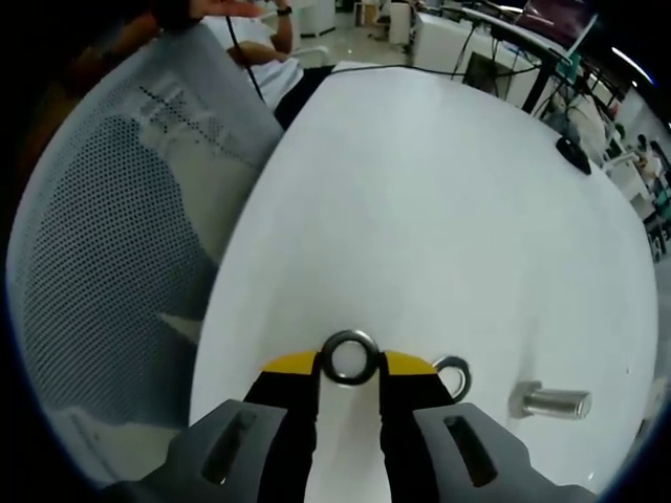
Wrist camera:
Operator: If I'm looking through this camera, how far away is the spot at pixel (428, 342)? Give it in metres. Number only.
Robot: 0.128
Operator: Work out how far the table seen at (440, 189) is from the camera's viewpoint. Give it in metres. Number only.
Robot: 0.172
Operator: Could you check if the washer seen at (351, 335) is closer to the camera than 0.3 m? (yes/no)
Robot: Yes
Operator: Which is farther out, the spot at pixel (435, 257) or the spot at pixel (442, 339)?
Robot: spot at pixel (435, 257)
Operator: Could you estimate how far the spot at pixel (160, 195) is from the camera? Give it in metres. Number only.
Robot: 0.117
